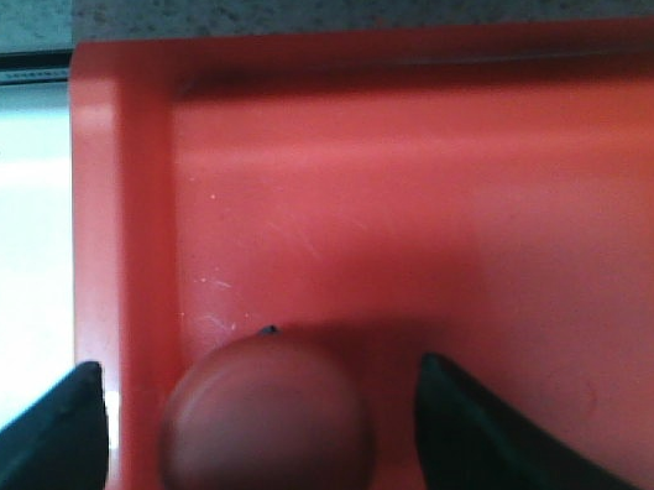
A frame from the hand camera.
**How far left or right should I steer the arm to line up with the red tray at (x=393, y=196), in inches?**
right by 1.5

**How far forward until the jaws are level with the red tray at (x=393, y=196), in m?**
0.088

